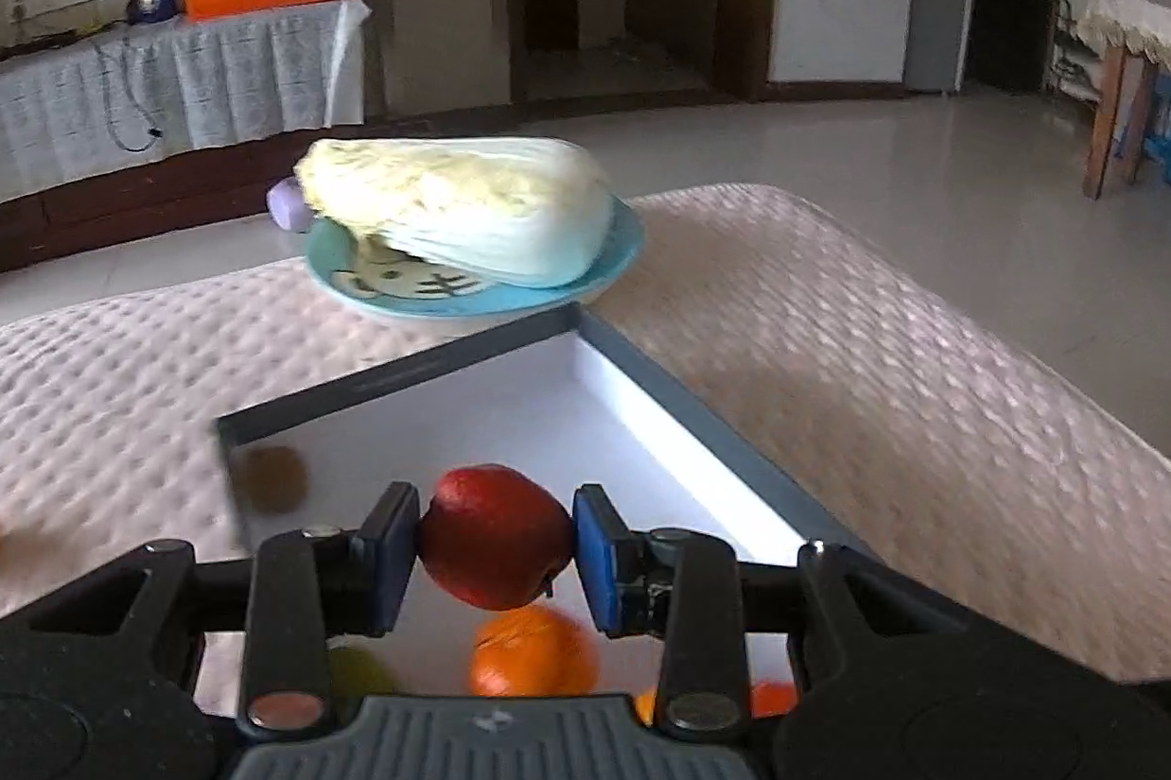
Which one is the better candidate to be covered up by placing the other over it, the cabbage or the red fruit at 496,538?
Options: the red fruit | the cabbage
the red fruit

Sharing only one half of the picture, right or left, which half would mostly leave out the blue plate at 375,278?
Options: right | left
right

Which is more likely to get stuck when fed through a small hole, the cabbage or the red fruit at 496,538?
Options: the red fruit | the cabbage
the cabbage

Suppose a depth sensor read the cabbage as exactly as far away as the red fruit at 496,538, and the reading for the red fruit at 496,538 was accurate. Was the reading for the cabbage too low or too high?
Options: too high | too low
too low

